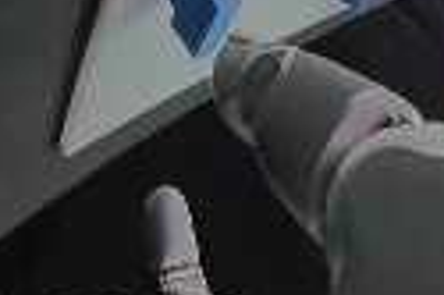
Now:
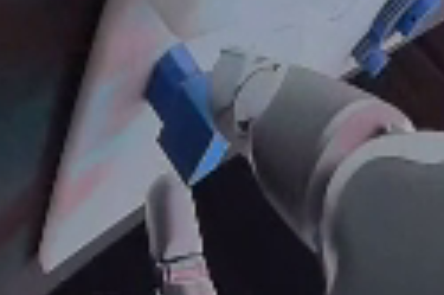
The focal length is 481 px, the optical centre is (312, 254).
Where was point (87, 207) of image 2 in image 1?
[100, 107]
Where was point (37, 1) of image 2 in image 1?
out of view
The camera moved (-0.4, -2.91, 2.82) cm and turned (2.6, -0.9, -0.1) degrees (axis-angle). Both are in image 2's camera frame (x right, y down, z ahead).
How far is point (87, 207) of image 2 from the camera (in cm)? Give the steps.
In image 1: (100, 107)
Lens distortion: too large to triangulate
Depth by eye ≈ 17.4 cm
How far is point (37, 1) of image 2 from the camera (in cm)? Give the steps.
In image 1: out of view, so can't triangulate
Depth by eye ≈ 8.5 cm
